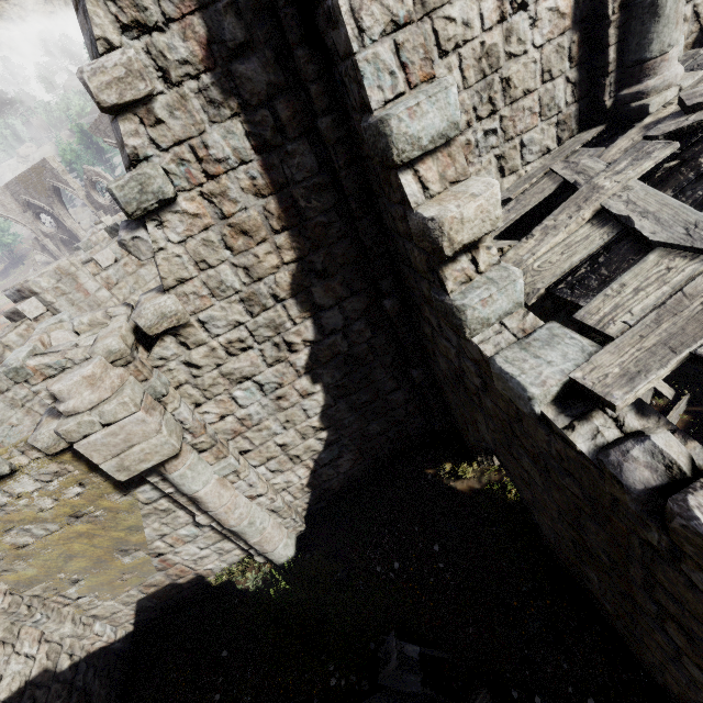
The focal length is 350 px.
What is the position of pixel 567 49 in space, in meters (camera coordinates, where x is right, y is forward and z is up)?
(3.12, 5.09, 4.36)

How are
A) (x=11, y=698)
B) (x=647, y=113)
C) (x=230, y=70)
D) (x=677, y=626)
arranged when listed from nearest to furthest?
(x=677, y=626) < (x=230, y=70) < (x=647, y=113) < (x=11, y=698)

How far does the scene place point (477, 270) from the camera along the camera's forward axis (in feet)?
13.3

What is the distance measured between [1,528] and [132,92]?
7095 mm

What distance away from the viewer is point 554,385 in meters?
3.23

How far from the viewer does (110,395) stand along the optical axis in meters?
4.66

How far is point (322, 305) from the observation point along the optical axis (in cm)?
578

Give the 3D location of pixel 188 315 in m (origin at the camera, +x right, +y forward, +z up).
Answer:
(-2.36, 5.09, 0.52)

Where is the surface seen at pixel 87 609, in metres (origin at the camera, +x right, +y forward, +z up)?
(-5.64, 7.50, -5.50)

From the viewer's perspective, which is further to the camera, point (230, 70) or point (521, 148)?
point (521, 148)

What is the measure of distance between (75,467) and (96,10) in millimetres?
6094

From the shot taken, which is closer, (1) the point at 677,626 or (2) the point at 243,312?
(1) the point at 677,626

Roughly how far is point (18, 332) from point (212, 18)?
27.3 feet

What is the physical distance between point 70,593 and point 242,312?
23.1ft

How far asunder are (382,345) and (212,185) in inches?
147

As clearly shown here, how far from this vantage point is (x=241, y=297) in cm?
528

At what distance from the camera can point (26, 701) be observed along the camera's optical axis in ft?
20.4

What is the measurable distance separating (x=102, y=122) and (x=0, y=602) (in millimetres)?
32826

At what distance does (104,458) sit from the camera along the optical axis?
493cm

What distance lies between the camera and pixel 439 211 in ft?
11.5

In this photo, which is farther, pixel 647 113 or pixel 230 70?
pixel 647 113

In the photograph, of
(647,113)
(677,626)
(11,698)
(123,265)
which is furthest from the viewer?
(123,265)

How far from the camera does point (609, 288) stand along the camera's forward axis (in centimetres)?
354
